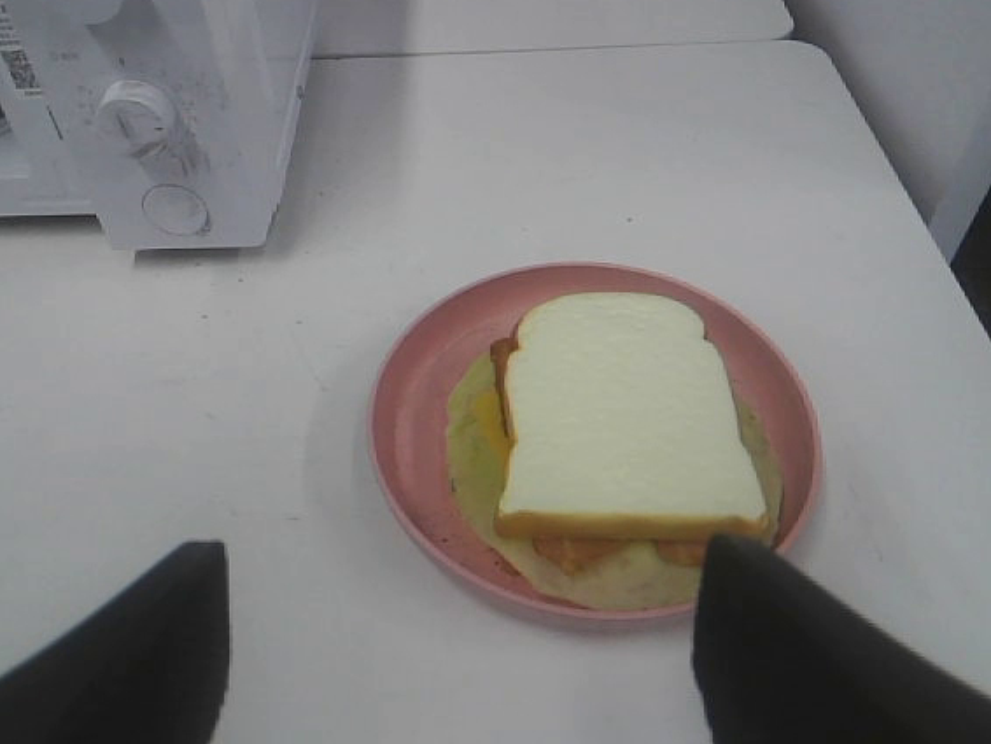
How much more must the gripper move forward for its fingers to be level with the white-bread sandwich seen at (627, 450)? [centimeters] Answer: 23.7 cm forward.
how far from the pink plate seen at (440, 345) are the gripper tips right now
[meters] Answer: I estimate 0.352 m.
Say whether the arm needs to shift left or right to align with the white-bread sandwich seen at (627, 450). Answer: right
